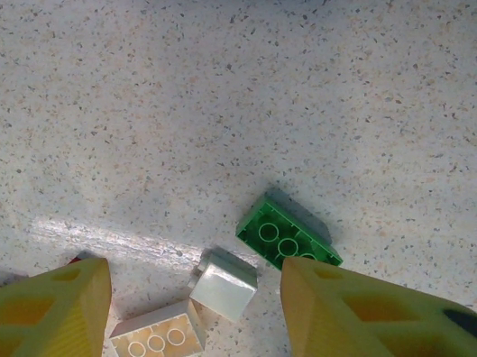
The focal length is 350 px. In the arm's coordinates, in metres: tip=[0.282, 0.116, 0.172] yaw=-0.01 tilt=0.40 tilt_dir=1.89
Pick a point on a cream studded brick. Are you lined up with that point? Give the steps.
Cream studded brick: at (156, 334)
Spot straight below the gripper: (225, 174)
Offset right in the image: about -0.049 m
Offset up in the image: about -0.114 m
Image right, in the arm's axes = (cos(yaw), sin(yaw)) = (cos(-0.01), sin(-0.01)) = (1.000, -0.010)
Image up, in the arm's axes = (-sin(yaw), cos(yaw)) = (0.010, 1.000)
Move = offset right * image right + offset up * image up = -0.049 * (1.000, -0.010) + (-0.114) * (0.010, 1.000) = (-0.050, -0.114) m
New position = tip + move = (0.282, 0.116) + (-0.050, -0.114) = (0.232, 0.002) m
Length of the move = sqrt((-0.050)^2 + (-0.114)^2) = 0.124 m
Lined up (within 0.02 m)? 0.124 >= 0.02, so no
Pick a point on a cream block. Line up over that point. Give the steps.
Cream block: at (224, 286)
Spot straight below the gripper: (225, 174)
Offset right in the image: about 0.000 m
Offset up in the image: about -0.077 m
Image right, in the arm's axes = (cos(yaw), sin(yaw)) = (cos(-0.01), sin(-0.01)) = (1.000, -0.010)
Image up, in the arm's axes = (-sin(yaw), cos(yaw)) = (0.010, 1.000)
Move = offset right * image right + offset up * image up = 0.000 * (1.000, -0.010) + (-0.077) * (0.010, 1.000) = (-0.001, -0.077) m
New position = tip + move = (0.282, 0.116) + (-0.001, -0.077) = (0.281, 0.039) m
Length of the move = sqrt((-0.001)^2 + (-0.077)^2) = 0.077 m
Already lined up (within 0.02 m)? 0.077 >= 0.02, so no
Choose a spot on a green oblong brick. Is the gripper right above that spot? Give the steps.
Green oblong brick: at (290, 235)
Spot straight below the gripper: (225, 174)
Offset right in the image: about 0.044 m
Offset up in the image: about -0.038 m
Image right, in the arm's axes = (cos(yaw), sin(yaw)) = (cos(-0.01), sin(-0.01)) = (1.000, -0.010)
Image up, in the arm's axes = (-sin(yaw), cos(yaw)) = (0.010, 1.000)
Move = offset right * image right + offset up * image up = 0.044 * (1.000, -0.010) + (-0.038) * (0.010, 1.000) = (0.044, -0.038) m
New position = tip + move = (0.282, 0.116) + (0.044, -0.038) = (0.326, 0.078) m
Length of the move = sqrt(0.044^2 + (-0.038)^2) = 0.058 m
Lined up (within 0.02 m)? 0.058 >= 0.02, so no
